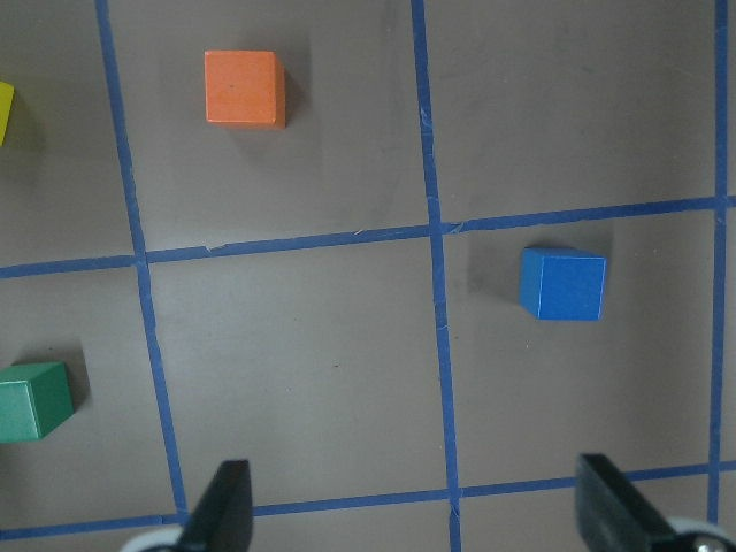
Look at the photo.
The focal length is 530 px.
the blue block at pixel (564, 281) vert. offset from the gripper's centerline, wrist cam ... Up 0.027 m
the yellow block at pixel (6, 91) vert. offset from the gripper's centerline, wrist cam ... Up 0.171 m
the blue block at pixel (564, 281) lateral offset from jaws ... Right 0.131 m
forward gap from the fingertips along the approach axis to the blue block at pixel (564, 281) ... 0.243 m
the yellow block at pixel (6, 91) lateral position vs fingertips ... Left 0.293 m
measured fingertip distance to the green block at pixel (35, 390) ... 0.376 m
